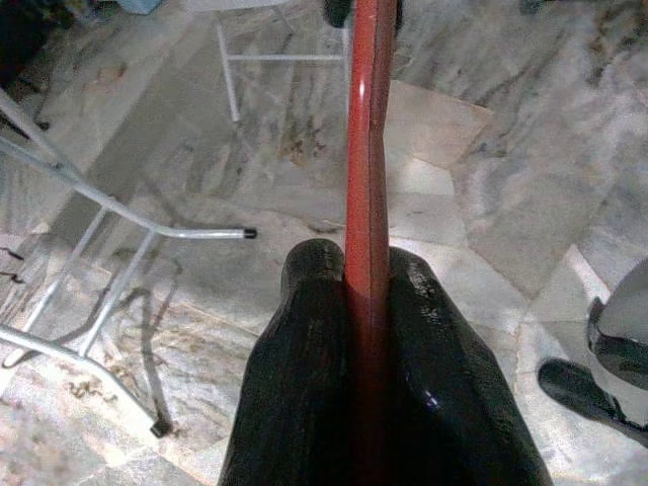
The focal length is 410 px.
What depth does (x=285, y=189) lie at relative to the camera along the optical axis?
1.062 m

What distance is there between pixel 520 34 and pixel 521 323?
0.768m

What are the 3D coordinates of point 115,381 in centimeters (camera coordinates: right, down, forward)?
(-44.3, 29.5, 86.1)

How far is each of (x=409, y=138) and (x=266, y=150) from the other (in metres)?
0.396

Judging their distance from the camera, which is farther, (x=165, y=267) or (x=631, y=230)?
(x=165, y=267)

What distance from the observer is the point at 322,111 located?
3.780 feet

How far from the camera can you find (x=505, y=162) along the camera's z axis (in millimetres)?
906

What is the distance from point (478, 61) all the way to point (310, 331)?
1.178m

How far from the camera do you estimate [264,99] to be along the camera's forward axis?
1.262 m

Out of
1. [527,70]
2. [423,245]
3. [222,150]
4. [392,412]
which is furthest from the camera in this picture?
[222,150]

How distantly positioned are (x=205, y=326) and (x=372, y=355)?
0.949 metres

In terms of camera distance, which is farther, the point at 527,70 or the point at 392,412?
the point at 527,70

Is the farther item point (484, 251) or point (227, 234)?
point (227, 234)

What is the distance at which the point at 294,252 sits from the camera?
8.7 cm

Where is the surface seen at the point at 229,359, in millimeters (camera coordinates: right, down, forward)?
(-213, 258, 890)

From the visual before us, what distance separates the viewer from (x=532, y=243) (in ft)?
2.647

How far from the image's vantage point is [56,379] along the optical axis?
1.027 meters

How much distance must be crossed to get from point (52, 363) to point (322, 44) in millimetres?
1194

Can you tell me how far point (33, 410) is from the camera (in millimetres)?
1004

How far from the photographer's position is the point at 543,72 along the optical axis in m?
0.986

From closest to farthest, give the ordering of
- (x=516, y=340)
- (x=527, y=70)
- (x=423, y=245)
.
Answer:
1. (x=516, y=340)
2. (x=423, y=245)
3. (x=527, y=70)

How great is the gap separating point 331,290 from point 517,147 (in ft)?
3.168

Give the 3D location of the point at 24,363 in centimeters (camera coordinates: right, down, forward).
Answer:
(-79.9, 32.7, 108.7)
